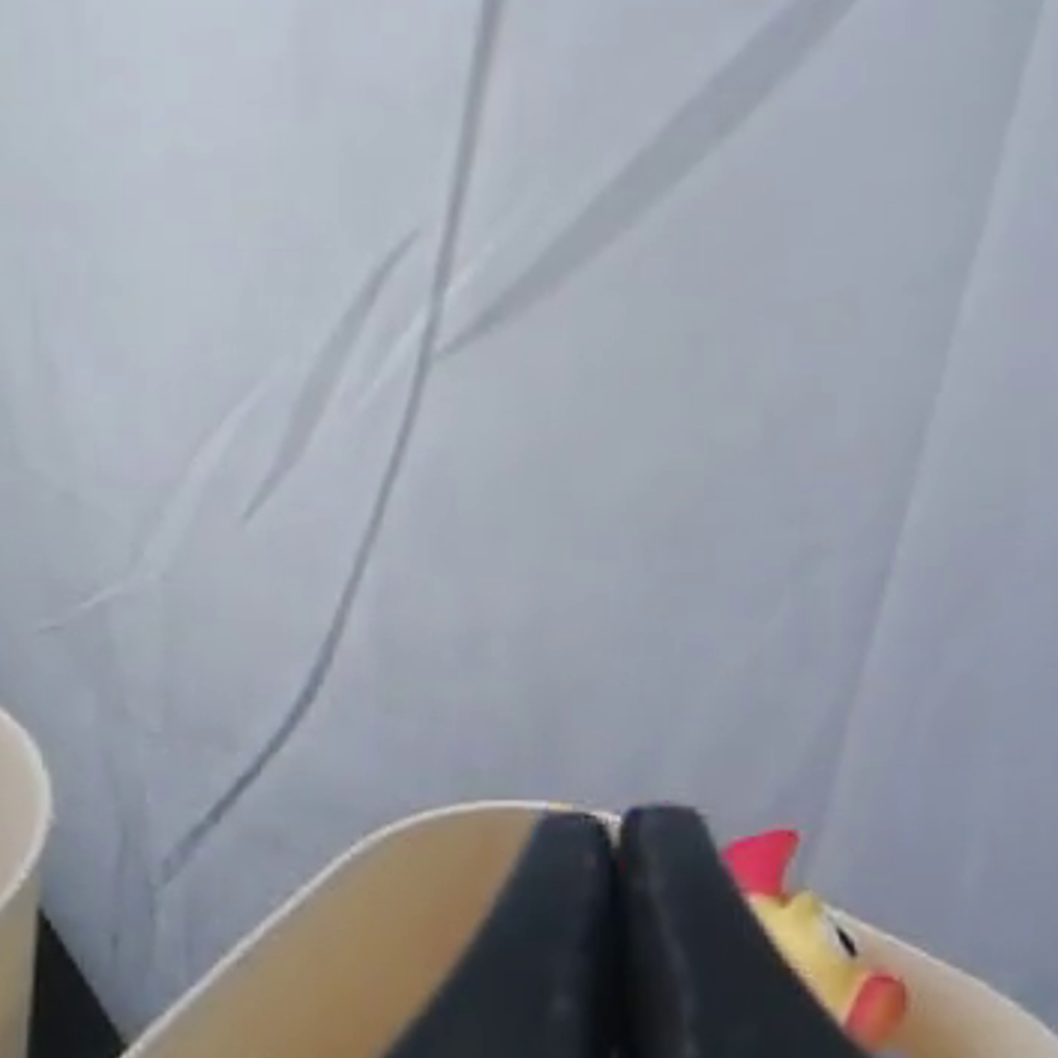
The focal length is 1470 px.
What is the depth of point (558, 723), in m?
0.46
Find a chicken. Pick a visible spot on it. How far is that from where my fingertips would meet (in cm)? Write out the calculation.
Where the fingertips would meet: at (609, 912), depth ≈ 12.0 cm
Chicken: at (864, 996), depth ≈ 29.1 cm
Ahead = object depth − fingertip depth = 29.1 − 12.0 = 17.1 cm
Right of the fingertips ≈ 4.9 cm
Down from the fingertips ≈ 6.1 cm
Total distance = √(ahead² + right² + down²) = √(17.1² + 4.9² + 6.1²) = 18.8 cm
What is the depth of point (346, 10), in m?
0.39
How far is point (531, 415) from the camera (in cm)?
41.7
